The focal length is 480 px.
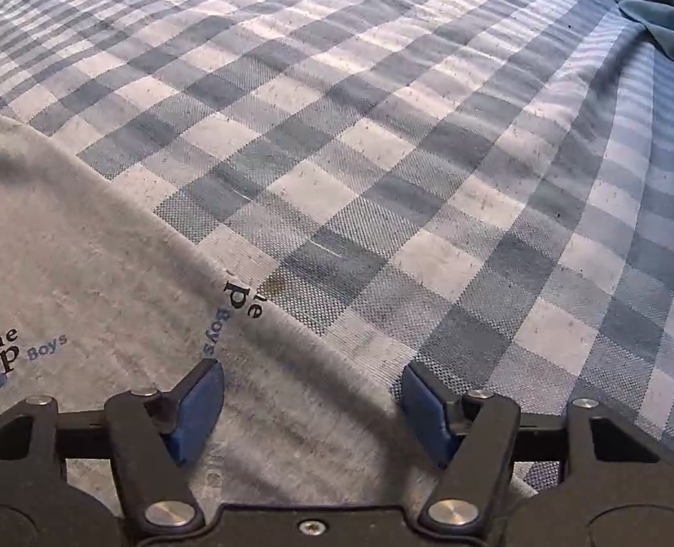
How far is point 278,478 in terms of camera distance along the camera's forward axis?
145 millimetres

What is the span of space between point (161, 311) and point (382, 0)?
31.0 centimetres

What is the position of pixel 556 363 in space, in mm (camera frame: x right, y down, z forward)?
(87, 36, 176)

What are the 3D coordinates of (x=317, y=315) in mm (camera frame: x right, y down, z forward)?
(-7, 16, 180)

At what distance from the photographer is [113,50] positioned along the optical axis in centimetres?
28.1

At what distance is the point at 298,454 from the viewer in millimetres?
150

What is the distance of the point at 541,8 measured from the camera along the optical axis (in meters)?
0.38

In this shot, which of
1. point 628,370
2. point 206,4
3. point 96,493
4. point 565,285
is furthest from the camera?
point 206,4

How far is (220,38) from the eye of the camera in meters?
0.29

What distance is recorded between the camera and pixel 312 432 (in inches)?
6.11

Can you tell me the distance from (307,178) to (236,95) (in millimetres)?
77

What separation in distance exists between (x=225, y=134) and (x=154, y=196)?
2.08 inches

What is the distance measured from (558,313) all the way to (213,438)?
0.475ft

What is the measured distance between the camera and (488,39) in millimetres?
323

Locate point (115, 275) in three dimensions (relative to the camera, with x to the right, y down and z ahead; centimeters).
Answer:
(-8.9, 0.1, 18.1)

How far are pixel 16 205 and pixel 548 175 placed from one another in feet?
0.90

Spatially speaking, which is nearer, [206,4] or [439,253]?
[439,253]

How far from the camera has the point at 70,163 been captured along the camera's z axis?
214 mm

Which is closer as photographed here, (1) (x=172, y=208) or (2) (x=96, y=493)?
(2) (x=96, y=493)

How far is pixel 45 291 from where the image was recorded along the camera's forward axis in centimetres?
17.3

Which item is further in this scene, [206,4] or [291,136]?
[206,4]

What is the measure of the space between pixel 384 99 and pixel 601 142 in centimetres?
14.0

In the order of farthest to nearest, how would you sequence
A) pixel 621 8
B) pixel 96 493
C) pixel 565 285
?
pixel 621 8
pixel 565 285
pixel 96 493
